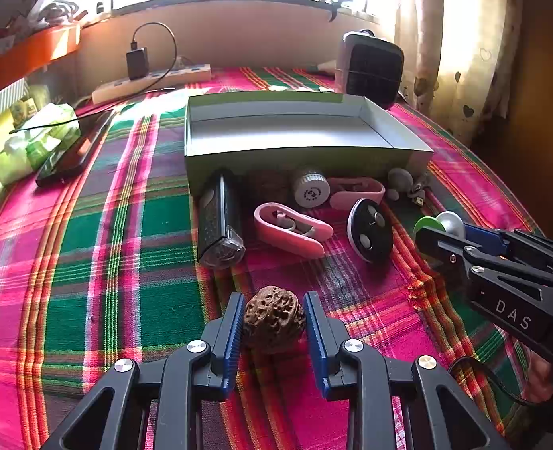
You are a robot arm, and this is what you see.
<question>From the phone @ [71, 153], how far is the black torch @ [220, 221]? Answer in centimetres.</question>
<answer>Roughly 25.9 cm in a straight line.</answer>
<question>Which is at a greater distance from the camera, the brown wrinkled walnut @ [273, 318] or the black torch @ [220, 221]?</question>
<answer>the black torch</answer>
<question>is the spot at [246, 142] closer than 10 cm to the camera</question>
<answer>No</answer>
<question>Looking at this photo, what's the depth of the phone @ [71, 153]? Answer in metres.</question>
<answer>0.218 m from the camera.</answer>
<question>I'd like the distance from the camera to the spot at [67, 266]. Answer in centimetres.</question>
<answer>12.6 cm.</answer>
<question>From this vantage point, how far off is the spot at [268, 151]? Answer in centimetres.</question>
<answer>16.8 cm, roughly.</answer>
